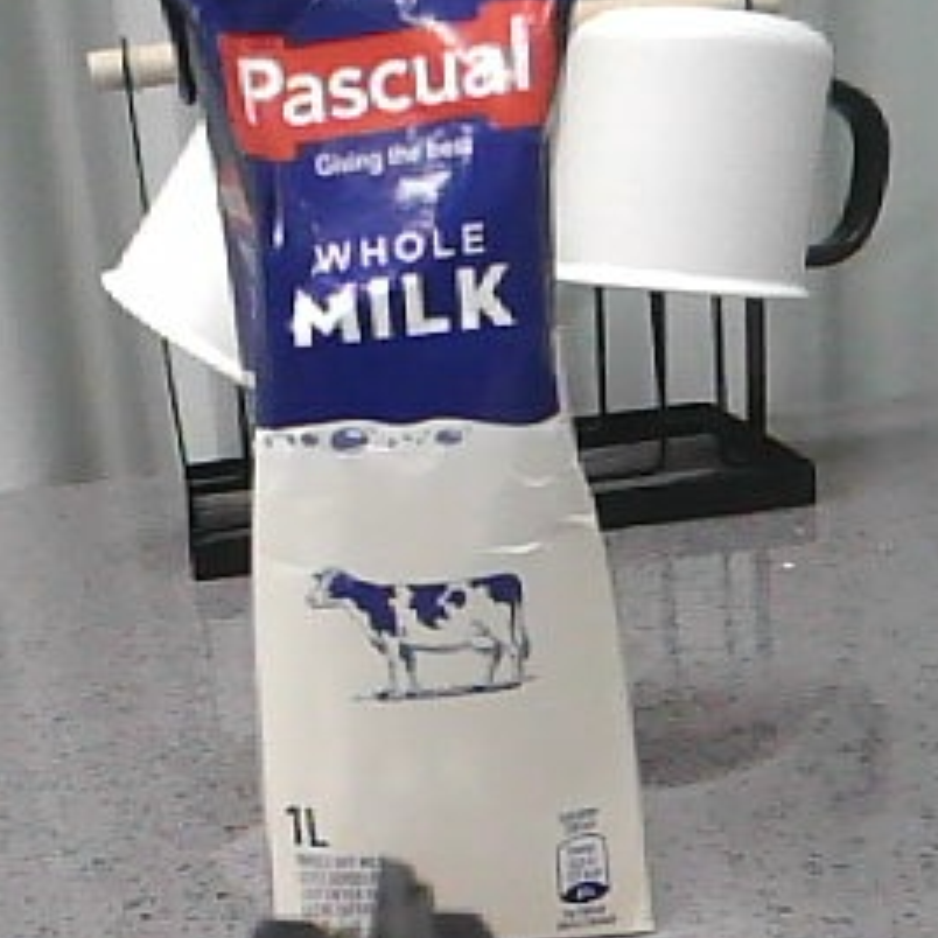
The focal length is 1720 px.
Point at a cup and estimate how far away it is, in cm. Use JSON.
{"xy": [691, 131], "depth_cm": 55.0}
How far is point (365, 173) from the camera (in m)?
0.283
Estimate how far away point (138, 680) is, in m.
0.517
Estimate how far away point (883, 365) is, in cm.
78.5
